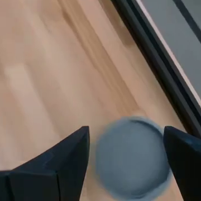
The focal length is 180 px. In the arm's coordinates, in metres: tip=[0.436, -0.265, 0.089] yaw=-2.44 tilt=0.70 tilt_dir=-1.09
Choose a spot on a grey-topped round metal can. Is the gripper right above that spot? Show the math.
Grey-topped round metal can: pixel (131, 158)
Going straight down, the gripper lands at: (114, 140)
Gap right in the image ≈ 0.013 m
Gap up in the image ≈ -0.014 m
Image right, in the arm's axes = (cos(yaw), sin(yaw)) = (cos(-2.44), sin(-2.44)) = (-0.764, -0.645)
Image up, in the arm's axes = (-sin(yaw), cos(yaw)) = (0.645, -0.764)
Move = gap right · image right + gap up · image up = 0.013 · (-0.764, -0.645) + (-0.014) · (0.645, -0.764) = (-0.019, 0.002) m
Target = tip + move = (0.436, -0.265) + (-0.019, 0.002) = (0.417, -0.263) m
Distance to move = √((-0.019)² + 0.002²) = 0.019 m
Lined up (within 0.02 m)? 0.019 < 0.02, so yes
